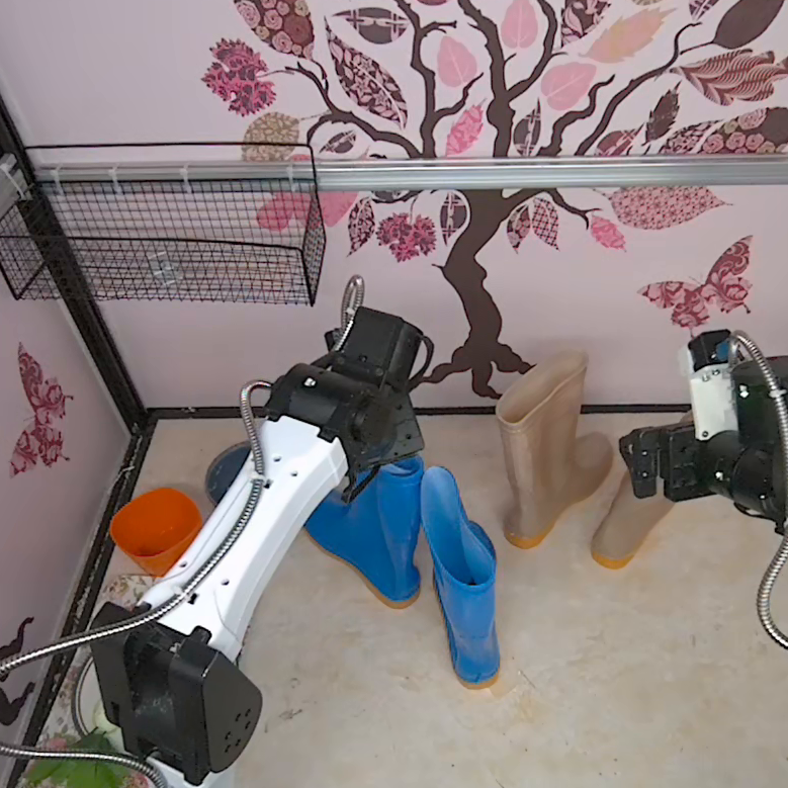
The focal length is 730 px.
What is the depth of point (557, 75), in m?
0.87
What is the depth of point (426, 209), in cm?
101.0
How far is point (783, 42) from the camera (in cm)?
84.4
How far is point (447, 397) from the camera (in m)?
1.23
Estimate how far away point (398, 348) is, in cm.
65.0
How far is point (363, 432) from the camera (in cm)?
58.7
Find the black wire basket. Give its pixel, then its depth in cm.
(108, 221), 96.6 cm
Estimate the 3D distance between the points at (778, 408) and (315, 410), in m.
0.34
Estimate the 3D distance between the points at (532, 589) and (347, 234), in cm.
56.3
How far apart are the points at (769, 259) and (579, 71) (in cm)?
41.8
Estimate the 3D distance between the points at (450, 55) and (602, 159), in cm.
23.3
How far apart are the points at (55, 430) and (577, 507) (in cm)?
75.5
